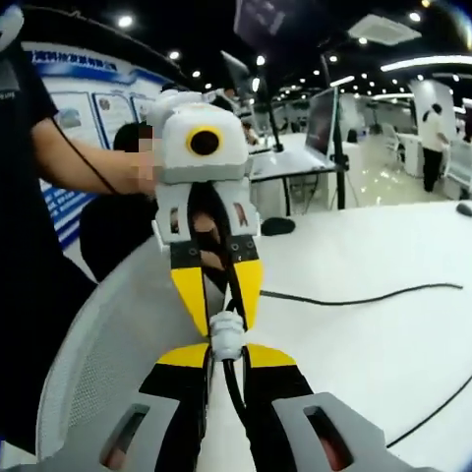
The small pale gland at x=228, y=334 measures 20mm across.
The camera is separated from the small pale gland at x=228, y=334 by 113mm.
